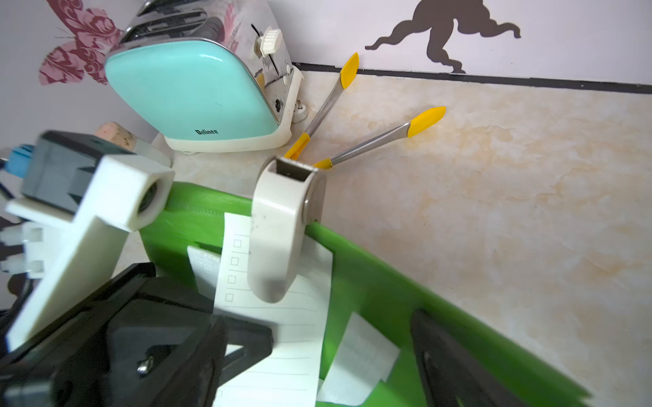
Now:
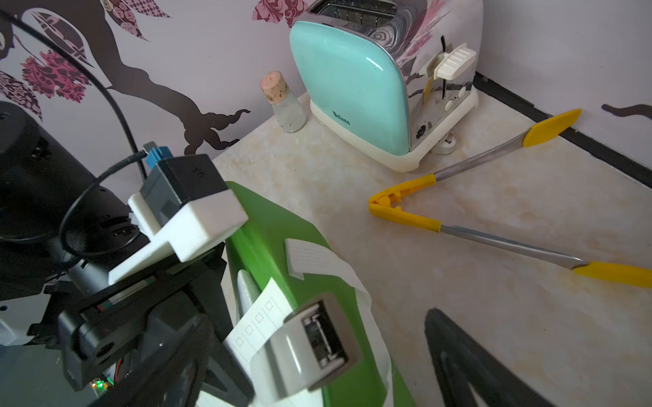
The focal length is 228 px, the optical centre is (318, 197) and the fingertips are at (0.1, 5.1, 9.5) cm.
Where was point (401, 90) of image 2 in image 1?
[245, 71]
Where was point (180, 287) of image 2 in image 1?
[130, 298]
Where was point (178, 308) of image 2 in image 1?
[140, 310]
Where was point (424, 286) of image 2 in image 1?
[347, 207]
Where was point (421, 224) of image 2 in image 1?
[319, 167]
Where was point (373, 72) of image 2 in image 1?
[214, 64]
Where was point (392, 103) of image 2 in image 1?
[244, 86]
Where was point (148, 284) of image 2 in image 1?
[79, 318]
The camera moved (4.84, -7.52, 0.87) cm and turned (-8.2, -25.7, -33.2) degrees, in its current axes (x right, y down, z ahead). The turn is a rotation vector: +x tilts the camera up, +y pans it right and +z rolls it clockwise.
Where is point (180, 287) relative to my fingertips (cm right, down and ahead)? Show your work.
Same point in image 1: (130, 298)
Lens distortion: small
Without the rotation = (130, 298) rotated by (8.2, 25.7, 33.2) degrees = (251, 180)
Disparity in y = 180 - 287 = -107 px
Pixels from centre = 180 - 197 = -17 px
Depth = (focal length * move down - pixels from centre * move ahead) / disparity = (228 * (-7.52) - (-17) * 0.87) / (-107) = (-1714.56 - (-14.79)) / (-107) = -1699.77 / (-107) = 15.9 cm
Right of the camera: about -9.6 cm
Down from the camera: about 5.9 cm
From the fingertips = (right, down, depth) - fingertips = (-9.6, 5.9, 15.9) - (0.1, 5.1, 9.5) = (-9.7, 0.8, 6.4) cm
Would the fingertips close on that exact spot? no
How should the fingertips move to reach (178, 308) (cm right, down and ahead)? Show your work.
Same point in image 1: (140, 310)
Lens distortion: small
Without the rotation = (140, 310) rotated by (8.2, 25.7, 33.2) degrees = (252, 192)
Disparity in y = 192 - 308 = -116 px
Pixels from centre = 192 - 197 = -5 px
Depth = (focal length * move down - pixels from centre * move ahead) / disparity = (228 * (-7.52) - (-5) * 0.87) / (-116) = (-1714.56 - (-4.35)) / (-116) = -1710.21 / (-116) = 14.7 cm
Right of the camera: about -9.0 cm
Down from the camera: about 6.7 cm
From the fingertips = (right, down, depth) - fingertips = (-9.0, 6.7, 14.7) - (0.1, 5.1, 9.5) = (-9.1, 1.6, 5.2) cm
Would the fingertips close on that exact spot? no
